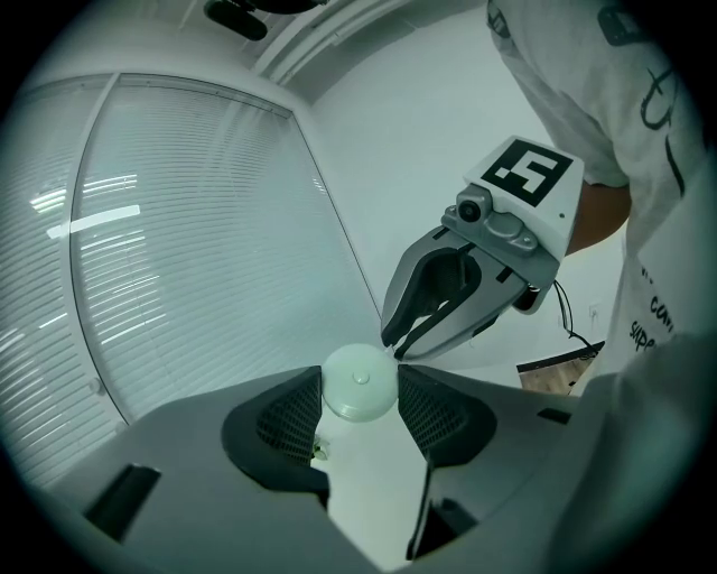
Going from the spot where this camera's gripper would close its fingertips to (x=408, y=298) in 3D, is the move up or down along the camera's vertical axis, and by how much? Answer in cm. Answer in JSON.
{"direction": "up", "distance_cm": 4.2}

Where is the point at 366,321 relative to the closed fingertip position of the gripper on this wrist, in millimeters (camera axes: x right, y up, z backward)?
(36, -154, -839)

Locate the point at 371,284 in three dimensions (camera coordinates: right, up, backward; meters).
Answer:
(0.075, 0.005, -1.031)

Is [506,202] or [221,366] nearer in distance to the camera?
[506,202]

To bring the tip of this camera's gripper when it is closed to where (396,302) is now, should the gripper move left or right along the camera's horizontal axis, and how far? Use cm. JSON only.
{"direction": "right", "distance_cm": 2.2}

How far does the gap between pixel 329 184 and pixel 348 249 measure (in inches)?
17.49

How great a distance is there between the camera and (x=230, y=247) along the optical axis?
1.545 ft

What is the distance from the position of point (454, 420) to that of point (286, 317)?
618 millimetres

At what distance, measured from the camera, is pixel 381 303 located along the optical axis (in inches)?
40.74

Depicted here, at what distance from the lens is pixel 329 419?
0.466 metres

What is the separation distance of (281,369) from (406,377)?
56.7 centimetres

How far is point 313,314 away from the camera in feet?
2.231

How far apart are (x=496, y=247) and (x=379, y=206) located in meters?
0.878

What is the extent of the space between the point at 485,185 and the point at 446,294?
0.100 meters

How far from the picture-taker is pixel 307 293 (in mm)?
685

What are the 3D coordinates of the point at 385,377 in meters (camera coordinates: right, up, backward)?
(0.017, -0.060, -0.100)

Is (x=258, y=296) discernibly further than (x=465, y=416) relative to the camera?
Yes

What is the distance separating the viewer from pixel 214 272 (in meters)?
0.417

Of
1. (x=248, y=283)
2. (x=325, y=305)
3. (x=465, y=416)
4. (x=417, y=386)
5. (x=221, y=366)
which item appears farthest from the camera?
(x=325, y=305)

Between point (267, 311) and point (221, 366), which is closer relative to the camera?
point (221, 366)

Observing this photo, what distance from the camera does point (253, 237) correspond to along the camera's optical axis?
0.546 m

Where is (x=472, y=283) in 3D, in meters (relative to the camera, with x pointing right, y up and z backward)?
(0.086, 0.001, -0.114)

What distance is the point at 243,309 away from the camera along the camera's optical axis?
0.467 metres

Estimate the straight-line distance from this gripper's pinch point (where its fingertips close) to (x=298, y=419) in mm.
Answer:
60

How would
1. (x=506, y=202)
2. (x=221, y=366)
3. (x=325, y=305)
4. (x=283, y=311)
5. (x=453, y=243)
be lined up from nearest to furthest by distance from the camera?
1. (x=506, y=202)
2. (x=453, y=243)
3. (x=221, y=366)
4. (x=283, y=311)
5. (x=325, y=305)

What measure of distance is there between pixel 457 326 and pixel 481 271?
0.046m

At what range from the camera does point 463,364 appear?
0.869 m
